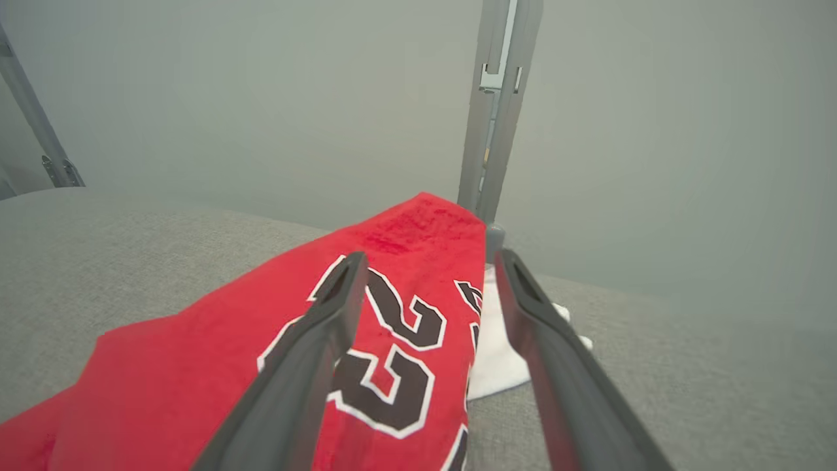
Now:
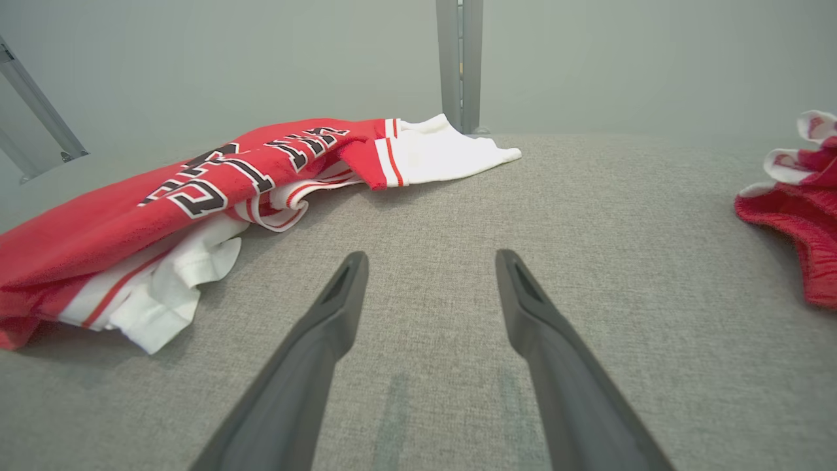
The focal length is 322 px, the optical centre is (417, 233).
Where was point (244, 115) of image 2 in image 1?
[242, 165]
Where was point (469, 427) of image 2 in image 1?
out of view
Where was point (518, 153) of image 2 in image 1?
hidden
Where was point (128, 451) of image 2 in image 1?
out of view
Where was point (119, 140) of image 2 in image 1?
[105, 159]
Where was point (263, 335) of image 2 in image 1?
out of view
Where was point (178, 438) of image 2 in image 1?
out of view
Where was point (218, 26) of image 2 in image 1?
[233, 74]
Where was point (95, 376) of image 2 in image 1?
out of view
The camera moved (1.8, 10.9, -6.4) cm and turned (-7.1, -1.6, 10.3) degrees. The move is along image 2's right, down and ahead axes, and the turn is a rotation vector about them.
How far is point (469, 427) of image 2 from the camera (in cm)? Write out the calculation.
Match in image 1: out of view, so can't triangulate
Depth by eye: about 13.1 cm
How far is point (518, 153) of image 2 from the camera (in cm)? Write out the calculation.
Match in image 1: hidden, so can't triangulate
Depth by eye: about 29.1 cm
